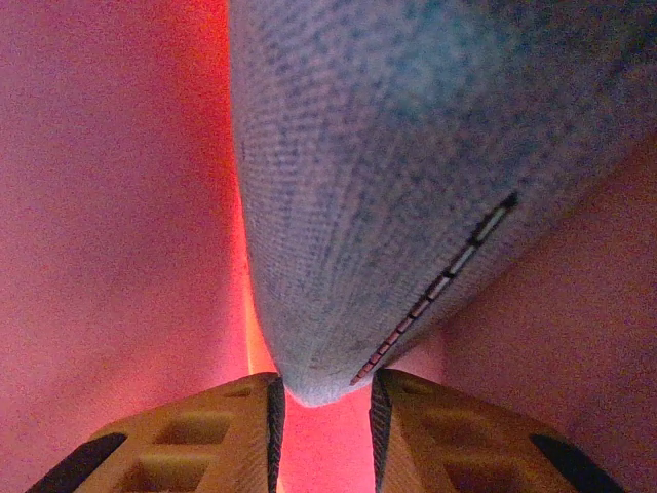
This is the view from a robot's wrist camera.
camera depth of the surface at x=431, y=448: 6.0cm
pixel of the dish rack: No dish rack visible
the blue-grey pencil case at pixel x=411, y=165 observed depth: 4.9cm
